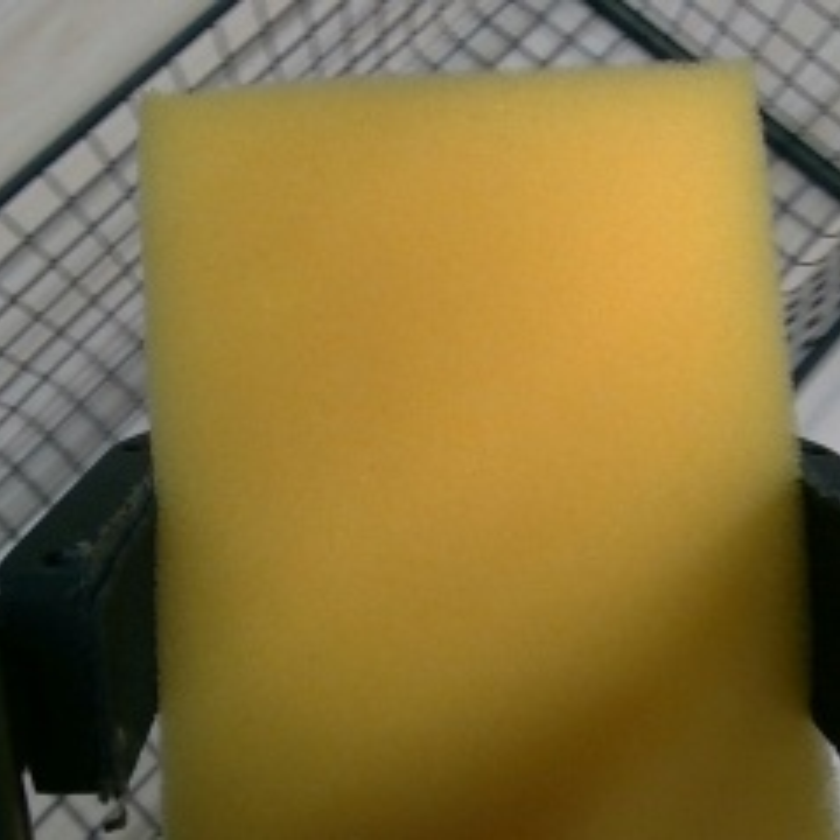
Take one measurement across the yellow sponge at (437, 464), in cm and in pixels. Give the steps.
True span: about 6.4 cm
Edges: (155, 475), (795, 451)
Span in the image = sqrt((795 - 155)^2 + (475 - 451)^2) = 640 px
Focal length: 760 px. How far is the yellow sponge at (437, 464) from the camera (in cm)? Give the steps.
Distance = focal length * true span / span in the image = 760 * 6.4 / 640 = 7.6 cm
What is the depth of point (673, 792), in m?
0.07
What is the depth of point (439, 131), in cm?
7.2
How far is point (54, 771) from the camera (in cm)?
6.7
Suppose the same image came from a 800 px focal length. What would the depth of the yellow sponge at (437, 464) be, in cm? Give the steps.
Distance = focal length * true span / span in the image = 800 * 6.4 / 640 = 8.0 cm
